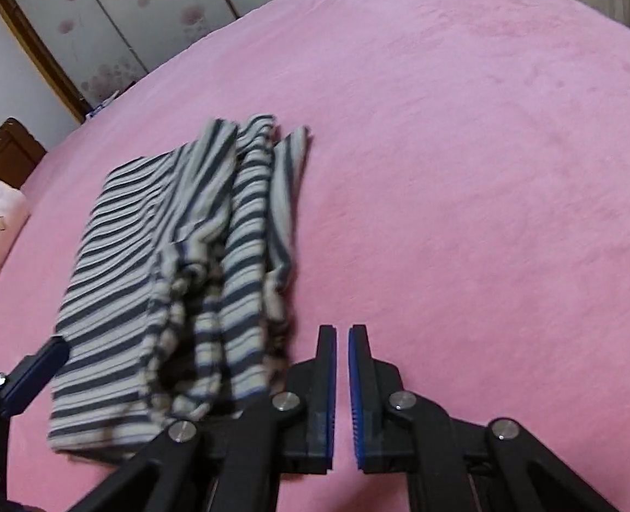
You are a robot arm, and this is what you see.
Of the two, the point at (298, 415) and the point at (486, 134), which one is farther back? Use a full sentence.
Out of the point at (298, 415) and the point at (486, 134), the one further from the camera is the point at (486, 134).
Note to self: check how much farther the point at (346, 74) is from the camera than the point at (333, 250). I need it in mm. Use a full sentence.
Taking the point at (333, 250) as the reference, the point at (346, 74) is farther away by 122 millimeters.
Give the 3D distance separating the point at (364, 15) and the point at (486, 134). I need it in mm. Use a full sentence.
Going straight from the point at (364, 15) to the point at (486, 134) covers 387 millimeters.
